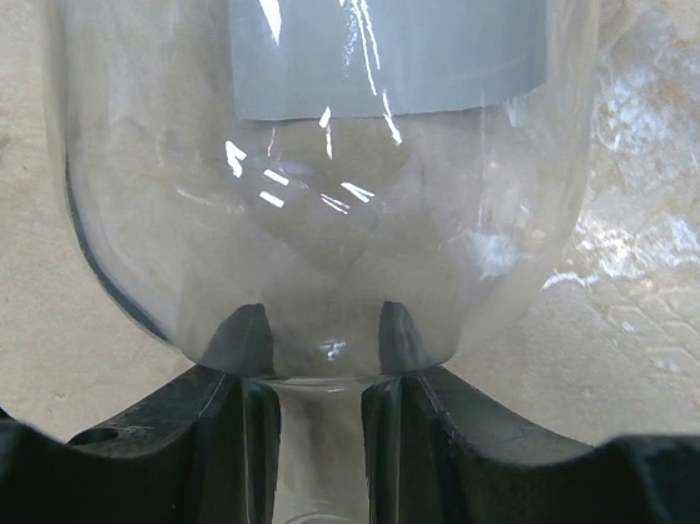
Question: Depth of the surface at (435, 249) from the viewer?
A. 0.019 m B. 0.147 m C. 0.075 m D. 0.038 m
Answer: B.

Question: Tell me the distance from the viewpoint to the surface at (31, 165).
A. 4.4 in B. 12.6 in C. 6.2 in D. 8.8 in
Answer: C.

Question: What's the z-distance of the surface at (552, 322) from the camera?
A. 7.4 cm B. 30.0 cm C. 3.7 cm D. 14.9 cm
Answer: D.

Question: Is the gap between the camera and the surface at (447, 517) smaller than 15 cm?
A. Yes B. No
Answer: A.

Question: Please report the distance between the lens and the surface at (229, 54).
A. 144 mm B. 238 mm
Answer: A.

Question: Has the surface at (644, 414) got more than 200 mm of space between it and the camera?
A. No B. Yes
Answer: A.

